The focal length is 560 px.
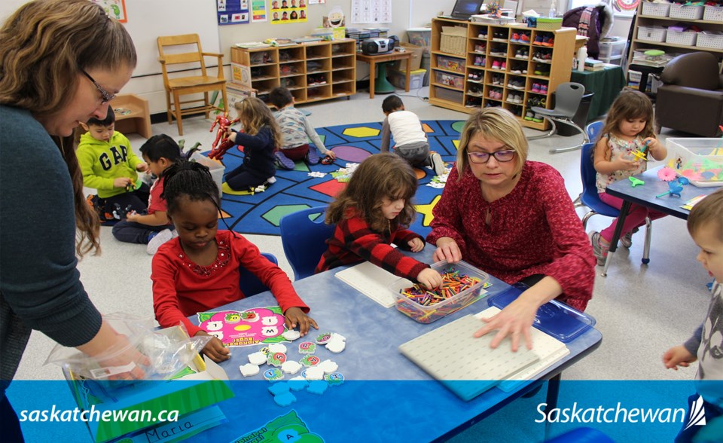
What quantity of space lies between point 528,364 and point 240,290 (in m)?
1.02

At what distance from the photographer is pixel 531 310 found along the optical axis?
4.59 ft

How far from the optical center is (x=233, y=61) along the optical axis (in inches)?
256

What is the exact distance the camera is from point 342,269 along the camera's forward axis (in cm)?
182

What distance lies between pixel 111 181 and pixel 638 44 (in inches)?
249

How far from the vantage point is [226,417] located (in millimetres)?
1191

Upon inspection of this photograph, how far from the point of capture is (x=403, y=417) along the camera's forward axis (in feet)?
3.94

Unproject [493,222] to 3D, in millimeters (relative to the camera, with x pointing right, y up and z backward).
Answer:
(462, -4, -1941)

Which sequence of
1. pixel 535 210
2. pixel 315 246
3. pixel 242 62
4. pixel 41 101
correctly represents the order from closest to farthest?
1. pixel 41 101
2. pixel 535 210
3. pixel 315 246
4. pixel 242 62

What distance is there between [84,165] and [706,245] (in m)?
3.35

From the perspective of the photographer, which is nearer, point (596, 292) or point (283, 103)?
point (596, 292)

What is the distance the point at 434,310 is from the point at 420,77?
687 cm

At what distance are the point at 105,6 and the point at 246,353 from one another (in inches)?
209

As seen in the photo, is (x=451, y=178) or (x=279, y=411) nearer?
(x=279, y=411)

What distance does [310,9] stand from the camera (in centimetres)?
699

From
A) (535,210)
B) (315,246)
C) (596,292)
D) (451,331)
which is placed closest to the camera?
(451,331)

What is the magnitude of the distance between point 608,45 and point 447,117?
2.65 metres

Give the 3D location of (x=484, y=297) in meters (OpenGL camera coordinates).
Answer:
(0.37, -0.23, -1.65)

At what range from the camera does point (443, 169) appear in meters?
4.70

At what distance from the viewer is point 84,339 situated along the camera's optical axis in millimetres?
1016

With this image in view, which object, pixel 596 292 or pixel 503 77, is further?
pixel 503 77

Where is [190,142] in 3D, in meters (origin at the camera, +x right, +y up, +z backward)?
(-1.68, 0.77, -5.46)

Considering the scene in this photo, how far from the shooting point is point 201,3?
6098 millimetres
